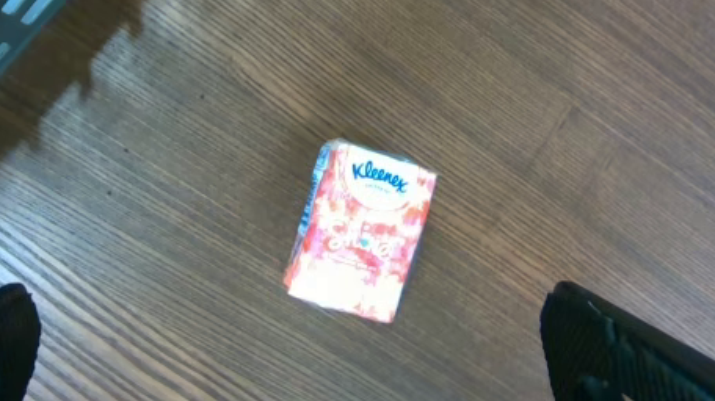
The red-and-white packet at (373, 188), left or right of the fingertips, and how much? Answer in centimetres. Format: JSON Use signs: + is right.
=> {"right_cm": 3.8}
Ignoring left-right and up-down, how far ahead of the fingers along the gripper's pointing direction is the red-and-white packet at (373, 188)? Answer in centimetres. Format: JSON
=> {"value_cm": 13.0}
